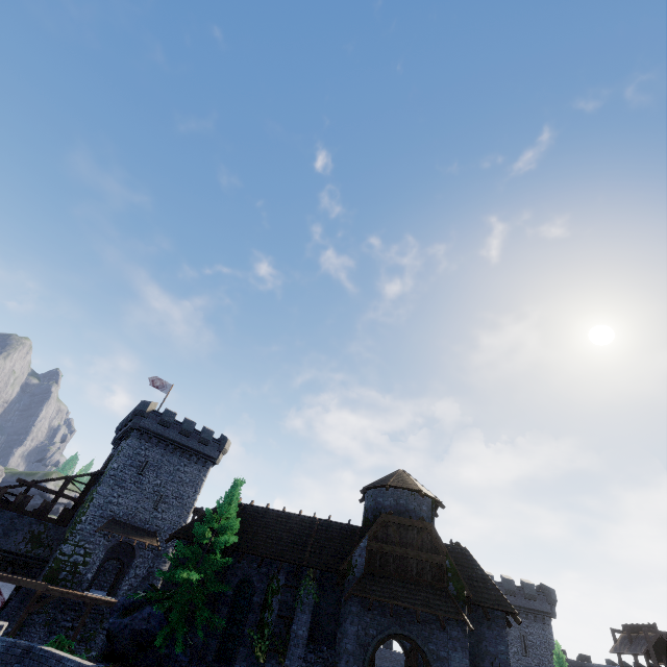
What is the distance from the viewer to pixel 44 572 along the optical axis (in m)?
28.7

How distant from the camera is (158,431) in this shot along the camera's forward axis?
125 feet

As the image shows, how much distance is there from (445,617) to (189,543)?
16676 millimetres

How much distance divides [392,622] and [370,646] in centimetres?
152

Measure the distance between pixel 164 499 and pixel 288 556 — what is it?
70.2 feet

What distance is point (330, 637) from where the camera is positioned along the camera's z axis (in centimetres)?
1920

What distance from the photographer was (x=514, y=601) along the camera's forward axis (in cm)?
4391

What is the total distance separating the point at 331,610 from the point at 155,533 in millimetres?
23548

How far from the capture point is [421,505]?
24.0 metres

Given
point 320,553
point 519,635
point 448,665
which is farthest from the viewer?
point 519,635

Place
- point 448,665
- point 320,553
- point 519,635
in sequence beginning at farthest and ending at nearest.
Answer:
point 519,635, point 320,553, point 448,665

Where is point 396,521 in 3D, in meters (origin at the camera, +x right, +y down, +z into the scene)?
(3.82, 11.40, 20.22)

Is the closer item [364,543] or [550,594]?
[364,543]

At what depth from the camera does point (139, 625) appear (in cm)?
1708

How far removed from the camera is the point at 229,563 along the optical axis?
1988 centimetres

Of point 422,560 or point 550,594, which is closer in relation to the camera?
point 422,560

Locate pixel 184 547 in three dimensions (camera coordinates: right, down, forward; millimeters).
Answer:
(-8628, 12442, 19375)

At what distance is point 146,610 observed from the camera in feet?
57.8

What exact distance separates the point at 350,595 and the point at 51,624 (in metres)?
27.6

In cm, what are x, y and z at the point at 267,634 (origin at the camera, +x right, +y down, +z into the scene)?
(-382, 1737, 1927)

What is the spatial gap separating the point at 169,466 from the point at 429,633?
31.4 metres

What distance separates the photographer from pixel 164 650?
16.5 meters

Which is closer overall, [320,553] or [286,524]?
[320,553]
